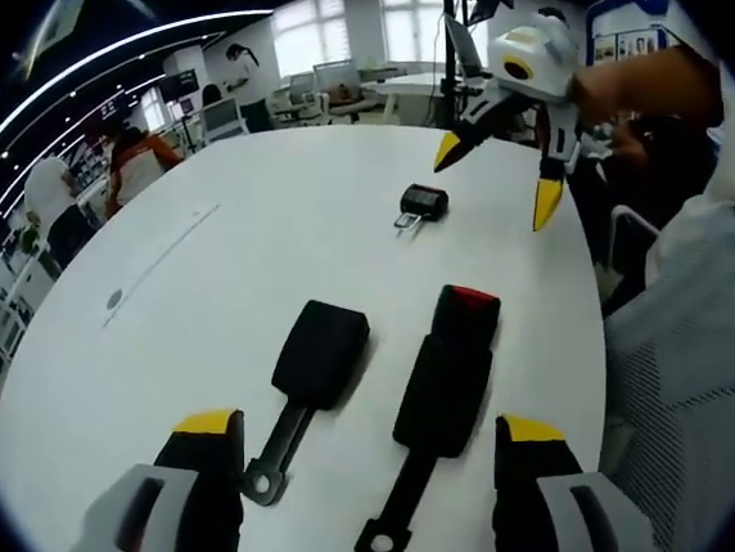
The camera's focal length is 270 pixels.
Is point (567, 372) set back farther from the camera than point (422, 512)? Yes
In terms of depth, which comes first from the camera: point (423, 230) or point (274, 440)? Point (274, 440)
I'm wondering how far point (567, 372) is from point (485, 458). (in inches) Approx. 3.8 inches
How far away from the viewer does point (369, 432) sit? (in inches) Approx. 6.2 inches
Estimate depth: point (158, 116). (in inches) Approx. 116.4 inches
